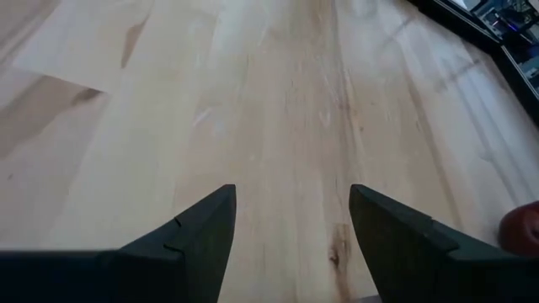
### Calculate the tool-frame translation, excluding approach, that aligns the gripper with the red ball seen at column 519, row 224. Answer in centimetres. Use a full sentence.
The sideways and vertical offset from the gripper's axis to the red ball seen at column 519, row 224 is 18.9 centimetres right and 7.6 centimetres down.

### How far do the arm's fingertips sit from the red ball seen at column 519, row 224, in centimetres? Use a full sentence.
Measured from the fingertips, the red ball seen at column 519, row 224 is 22.1 centimetres away.

